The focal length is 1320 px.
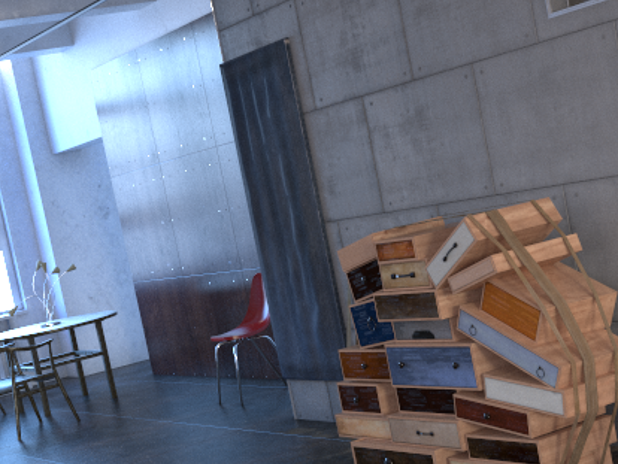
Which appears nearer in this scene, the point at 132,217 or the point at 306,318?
the point at 306,318

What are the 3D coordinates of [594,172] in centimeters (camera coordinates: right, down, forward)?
(135, -27, 649)

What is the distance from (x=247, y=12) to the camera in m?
8.81

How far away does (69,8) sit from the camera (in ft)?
37.9

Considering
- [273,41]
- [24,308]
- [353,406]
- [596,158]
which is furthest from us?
[24,308]

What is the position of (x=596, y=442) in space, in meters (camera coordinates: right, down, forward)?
(1.33, 0.98, 6.19)

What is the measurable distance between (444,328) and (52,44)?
8.10 metres

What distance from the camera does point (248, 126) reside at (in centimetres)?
898

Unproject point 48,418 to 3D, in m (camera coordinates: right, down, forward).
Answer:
(-2.36, 1.69, 11.77)

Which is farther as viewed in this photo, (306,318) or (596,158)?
(306,318)

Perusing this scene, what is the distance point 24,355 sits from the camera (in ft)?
47.6

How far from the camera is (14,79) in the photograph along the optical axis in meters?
14.6

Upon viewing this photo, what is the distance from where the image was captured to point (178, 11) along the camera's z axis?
11.7 m

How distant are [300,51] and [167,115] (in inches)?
158

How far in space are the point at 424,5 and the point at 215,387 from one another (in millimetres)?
5273

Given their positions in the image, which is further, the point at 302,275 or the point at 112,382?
the point at 112,382

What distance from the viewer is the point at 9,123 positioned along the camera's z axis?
1489 centimetres

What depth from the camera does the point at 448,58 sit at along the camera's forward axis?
7227 millimetres

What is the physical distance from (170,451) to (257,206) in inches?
69.9

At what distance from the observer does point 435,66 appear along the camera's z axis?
7327mm

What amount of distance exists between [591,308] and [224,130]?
18.8 ft

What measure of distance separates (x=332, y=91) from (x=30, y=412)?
18.8 feet

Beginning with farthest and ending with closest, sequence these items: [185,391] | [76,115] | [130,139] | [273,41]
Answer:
[76,115]
[130,139]
[185,391]
[273,41]
